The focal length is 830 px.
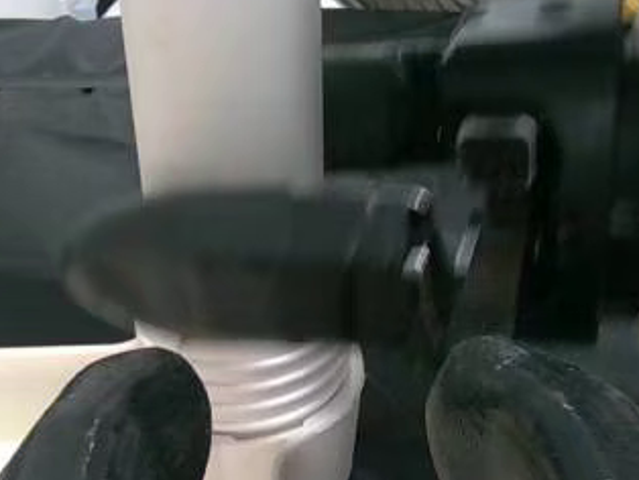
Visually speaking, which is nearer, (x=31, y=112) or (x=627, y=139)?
(x=627, y=139)

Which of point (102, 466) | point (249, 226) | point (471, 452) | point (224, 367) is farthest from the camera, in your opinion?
point (224, 367)

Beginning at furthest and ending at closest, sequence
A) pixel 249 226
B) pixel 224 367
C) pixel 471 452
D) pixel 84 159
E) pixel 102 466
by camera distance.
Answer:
pixel 84 159 > pixel 224 367 > pixel 249 226 > pixel 471 452 > pixel 102 466

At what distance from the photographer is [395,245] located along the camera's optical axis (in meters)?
0.115

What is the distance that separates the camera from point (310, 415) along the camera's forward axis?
0.177 metres

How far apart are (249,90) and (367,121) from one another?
2.9 centimetres

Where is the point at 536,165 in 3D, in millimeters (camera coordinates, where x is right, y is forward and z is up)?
(33, 132, 11)

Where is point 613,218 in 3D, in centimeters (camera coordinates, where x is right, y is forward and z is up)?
(4.5, 13.1, 0.3)

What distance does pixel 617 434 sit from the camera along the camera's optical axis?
0.233 ft

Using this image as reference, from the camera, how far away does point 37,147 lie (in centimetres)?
37.9

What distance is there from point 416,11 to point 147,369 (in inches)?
20.64

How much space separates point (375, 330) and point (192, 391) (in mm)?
28

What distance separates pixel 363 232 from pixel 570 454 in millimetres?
53

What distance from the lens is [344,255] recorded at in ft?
0.377

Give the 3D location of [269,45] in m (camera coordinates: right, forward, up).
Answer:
(-0.008, 0.140, 0.032)

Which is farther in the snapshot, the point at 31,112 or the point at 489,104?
the point at 31,112

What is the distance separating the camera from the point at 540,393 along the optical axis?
3.08 inches

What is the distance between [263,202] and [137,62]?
0.127ft

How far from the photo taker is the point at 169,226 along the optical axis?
0.128 metres

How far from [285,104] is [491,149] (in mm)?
36

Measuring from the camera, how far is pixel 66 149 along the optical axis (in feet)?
1.240

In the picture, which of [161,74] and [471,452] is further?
[161,74]

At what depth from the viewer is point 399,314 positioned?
0.382 ft
